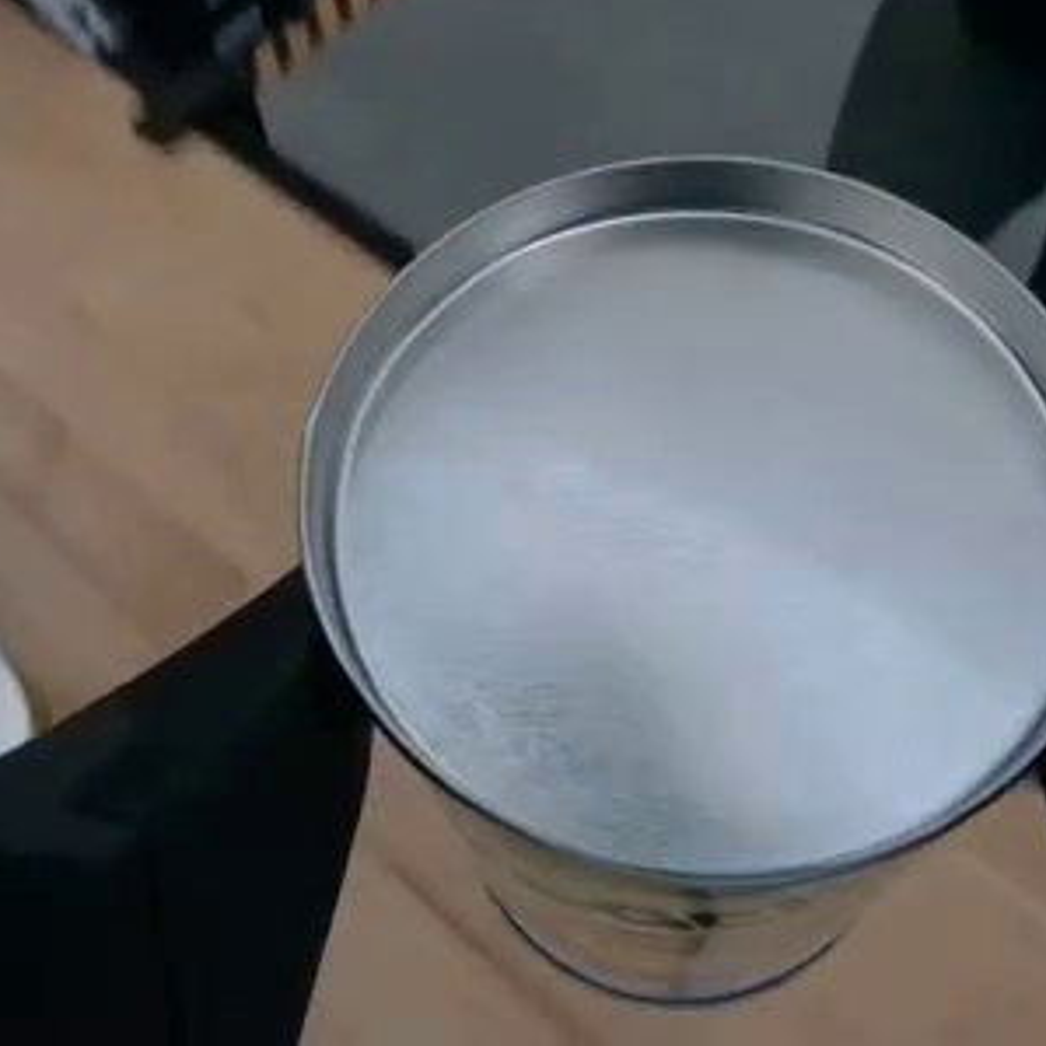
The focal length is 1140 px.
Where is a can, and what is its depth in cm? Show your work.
Position in the image: (718, 474)
Opposite edges: (406, 755), (1040, 311)
Span in the image = sqrt((1040 - 406)^2 + (755 - 311)^2) = 774 px
Physical span: about 6.6 cm
Depth = focal length * physical span / span in the image = 1140 * 6.6 / 774 = 9.7 cm
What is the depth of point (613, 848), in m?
0.083
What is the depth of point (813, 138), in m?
1.811
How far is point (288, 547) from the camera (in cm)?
49.0
